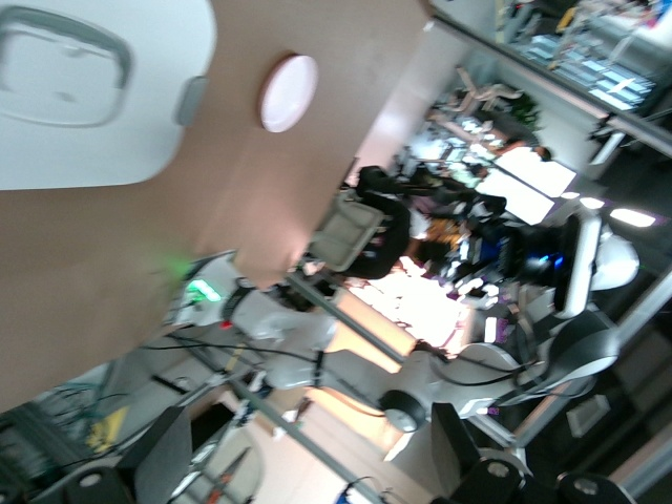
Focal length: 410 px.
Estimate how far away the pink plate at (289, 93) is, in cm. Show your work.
Real size ~ 18.0 cm
Opposite edges: (266, 129), (307, 56)
Size in pixels = sqrt((307 - 266)**2 + (129 - 56)**2) = 84 px
Depth = focal length * real size / size in pixels = 410 * 18.0 / 84 = 87.9 cm
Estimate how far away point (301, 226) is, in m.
1.51
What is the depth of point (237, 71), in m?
0.74
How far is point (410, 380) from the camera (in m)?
0.84
